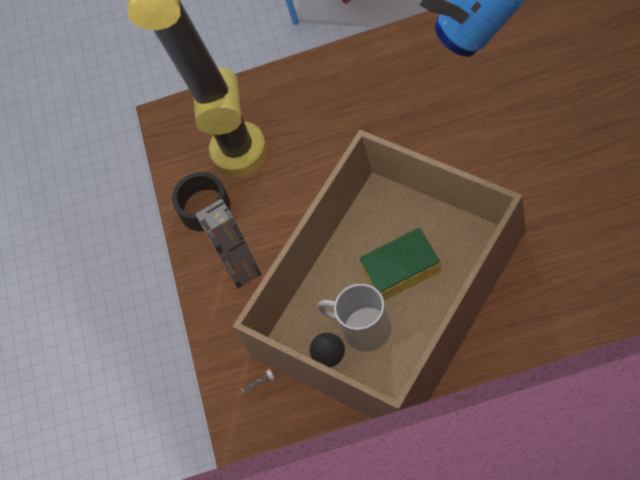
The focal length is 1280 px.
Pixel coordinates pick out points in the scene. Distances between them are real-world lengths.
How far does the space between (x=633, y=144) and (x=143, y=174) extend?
4.808 ft

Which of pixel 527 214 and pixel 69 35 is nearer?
pixel 527 214

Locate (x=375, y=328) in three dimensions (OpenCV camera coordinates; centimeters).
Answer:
(8.7, 13.9, 199.9)

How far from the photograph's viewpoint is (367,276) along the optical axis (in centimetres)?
211.3

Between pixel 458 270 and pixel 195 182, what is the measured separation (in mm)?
493

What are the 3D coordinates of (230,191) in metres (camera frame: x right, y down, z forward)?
(-0.158, -0.086, 2.258)

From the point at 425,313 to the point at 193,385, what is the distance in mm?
1004

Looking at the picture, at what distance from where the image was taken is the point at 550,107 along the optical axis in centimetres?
221.7

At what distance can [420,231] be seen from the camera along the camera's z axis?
210.2cm

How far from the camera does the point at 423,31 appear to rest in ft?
7.70

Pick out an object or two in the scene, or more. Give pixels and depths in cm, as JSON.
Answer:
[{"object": "mug", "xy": [360, 317], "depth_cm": 208.6}]

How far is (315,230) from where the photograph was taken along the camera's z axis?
2104 millimetres

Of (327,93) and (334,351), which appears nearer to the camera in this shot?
(334,351)

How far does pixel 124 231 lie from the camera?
3.17m

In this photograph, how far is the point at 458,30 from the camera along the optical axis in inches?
78.42

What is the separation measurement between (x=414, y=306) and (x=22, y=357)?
131.6cm

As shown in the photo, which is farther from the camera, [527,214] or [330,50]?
[330,50]

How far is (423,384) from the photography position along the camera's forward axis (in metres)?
1.94
